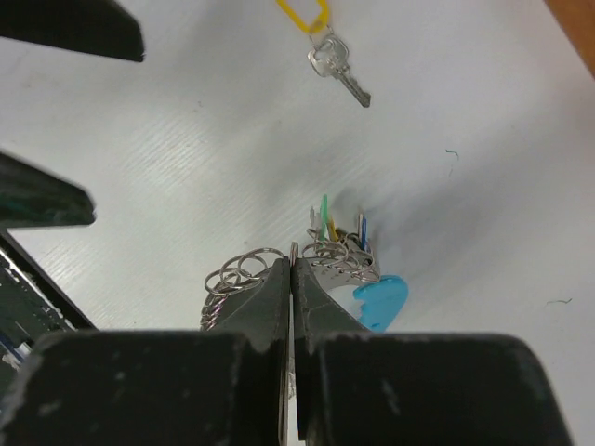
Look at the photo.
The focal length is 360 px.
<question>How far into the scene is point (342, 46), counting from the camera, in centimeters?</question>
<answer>approx. 23.7 centimeters</answer>
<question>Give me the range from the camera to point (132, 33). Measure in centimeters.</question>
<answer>approx. 12.0 centimeters</answer>
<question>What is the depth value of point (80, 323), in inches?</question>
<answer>approx. 11.9 inches</answer>
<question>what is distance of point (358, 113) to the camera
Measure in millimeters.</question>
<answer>approx. 246 millimeters</answer>
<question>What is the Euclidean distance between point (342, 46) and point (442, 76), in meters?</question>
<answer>approx. 0.069 meters</answer>
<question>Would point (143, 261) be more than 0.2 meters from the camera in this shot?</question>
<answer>yep</answer>
